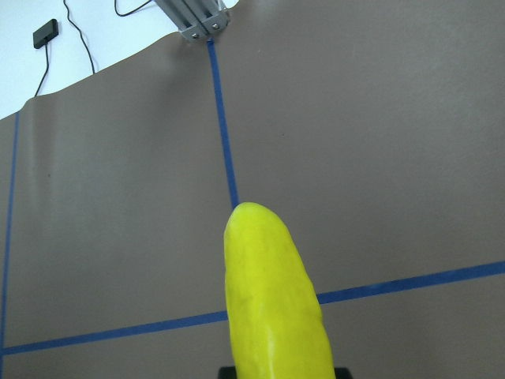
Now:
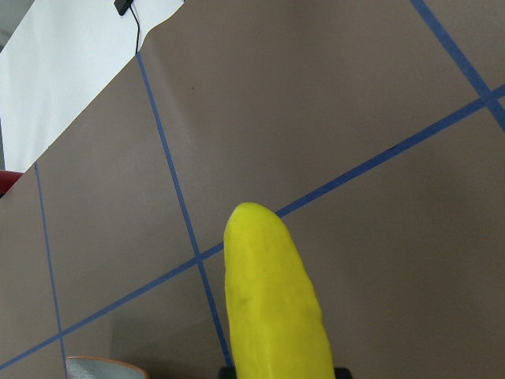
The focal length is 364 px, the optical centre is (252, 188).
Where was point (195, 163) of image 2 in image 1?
[27, 251]
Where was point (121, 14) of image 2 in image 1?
[36, 48]
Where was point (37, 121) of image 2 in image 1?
out of view
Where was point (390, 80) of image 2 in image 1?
[194, 255]
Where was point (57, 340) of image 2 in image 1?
out of view
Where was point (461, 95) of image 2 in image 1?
hidden
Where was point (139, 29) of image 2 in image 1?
[47, 70]
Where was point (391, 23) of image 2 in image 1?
[211, 202]
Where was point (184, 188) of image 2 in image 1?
[10, 272]
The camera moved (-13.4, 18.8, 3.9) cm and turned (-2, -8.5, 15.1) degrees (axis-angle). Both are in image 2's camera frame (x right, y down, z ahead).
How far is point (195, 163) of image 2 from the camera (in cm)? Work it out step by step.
Same point in image 1: (27, 251)
Lens distortion: small
Without the rotation = (27, 251) rotated by (2, 8.5, -15.1) degrees = (117, 279)
Shift in y = 279 - 163 = 116 px
Pixels from centre = 279 - 188 = 91 px
Depth = (focal length · move down - pixels from centre · move ahead) / shift = (364 · 18.8 - 91 · 3.9) / 116 = (6843.2 - 354.9) / 116 = 6488.3 / 116 = 55.9 cm
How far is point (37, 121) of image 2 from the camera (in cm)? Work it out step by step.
Same point in image 1: out of view, so can't triangulate
Estimated depth ≈ 110.7 cm
